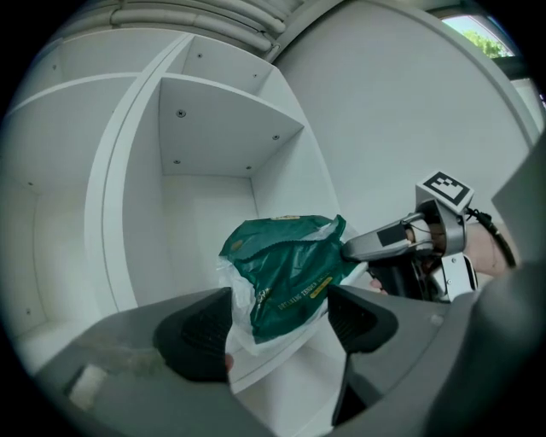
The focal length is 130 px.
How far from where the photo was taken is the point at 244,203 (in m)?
0.369

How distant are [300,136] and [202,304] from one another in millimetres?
297

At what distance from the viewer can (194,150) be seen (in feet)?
0.709

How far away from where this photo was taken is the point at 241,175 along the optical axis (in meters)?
0.367

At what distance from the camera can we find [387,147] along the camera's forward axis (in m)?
0.254

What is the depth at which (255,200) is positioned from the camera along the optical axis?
1.267 ft

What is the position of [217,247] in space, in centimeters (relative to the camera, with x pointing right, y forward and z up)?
(-14.2, 29.8, -6.5)

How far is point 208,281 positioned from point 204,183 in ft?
0.805

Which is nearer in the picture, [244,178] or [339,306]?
[339,306]

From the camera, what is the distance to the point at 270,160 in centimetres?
31.7

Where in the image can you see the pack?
(286, 269)

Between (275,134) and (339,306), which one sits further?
(275,134)

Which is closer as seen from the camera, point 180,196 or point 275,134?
point 275,134

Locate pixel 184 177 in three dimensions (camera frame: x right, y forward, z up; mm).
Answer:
(-228, 275, 107)

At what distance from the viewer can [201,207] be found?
0.292 meters

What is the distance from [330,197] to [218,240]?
0.268 meters

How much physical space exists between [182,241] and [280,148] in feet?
1.020

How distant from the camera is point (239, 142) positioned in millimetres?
235
